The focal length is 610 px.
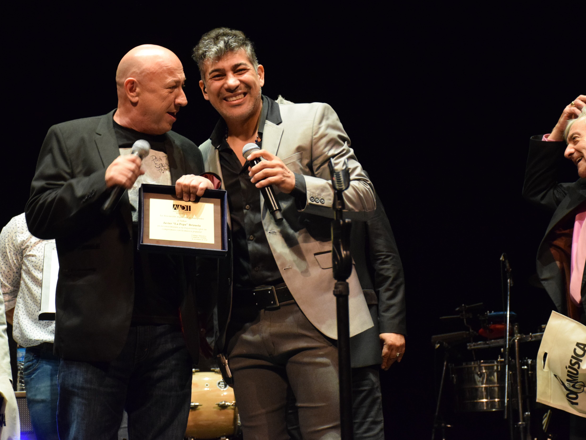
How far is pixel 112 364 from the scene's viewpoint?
1710mm

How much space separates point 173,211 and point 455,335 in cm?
485

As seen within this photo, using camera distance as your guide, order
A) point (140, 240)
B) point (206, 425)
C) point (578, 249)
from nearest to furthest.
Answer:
point (140, 240) < point (578, 249) < point (206, 425)

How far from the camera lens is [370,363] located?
100 inches

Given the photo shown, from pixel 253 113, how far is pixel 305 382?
0.91 metres

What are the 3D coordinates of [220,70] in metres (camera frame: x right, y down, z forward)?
(-0.25, -0.51, 2.07)

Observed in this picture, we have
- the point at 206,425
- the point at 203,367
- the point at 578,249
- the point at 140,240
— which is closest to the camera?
the point at 140,240

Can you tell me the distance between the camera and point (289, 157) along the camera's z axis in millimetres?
2006

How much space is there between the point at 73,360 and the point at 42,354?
1548 millimetres

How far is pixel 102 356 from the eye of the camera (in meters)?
1.66

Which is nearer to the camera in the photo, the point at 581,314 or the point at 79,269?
the point at 79,269

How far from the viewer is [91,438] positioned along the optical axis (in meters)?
1.64

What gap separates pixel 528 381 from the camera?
5.67m

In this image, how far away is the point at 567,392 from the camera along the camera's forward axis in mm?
2520

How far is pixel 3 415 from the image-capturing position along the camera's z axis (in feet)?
7.12

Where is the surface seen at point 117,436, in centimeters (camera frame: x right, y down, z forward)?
(-53, 66, 187)

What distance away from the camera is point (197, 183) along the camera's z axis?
5.77 ft

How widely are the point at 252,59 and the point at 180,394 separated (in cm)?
113

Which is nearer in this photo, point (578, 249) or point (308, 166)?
point (308, 166)

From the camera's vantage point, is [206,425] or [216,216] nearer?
[216,216]

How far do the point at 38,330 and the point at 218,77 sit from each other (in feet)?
5.64

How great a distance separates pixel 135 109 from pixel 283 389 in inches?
39.6

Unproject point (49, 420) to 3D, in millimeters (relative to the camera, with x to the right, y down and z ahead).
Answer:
(-1196, 986, 3013)
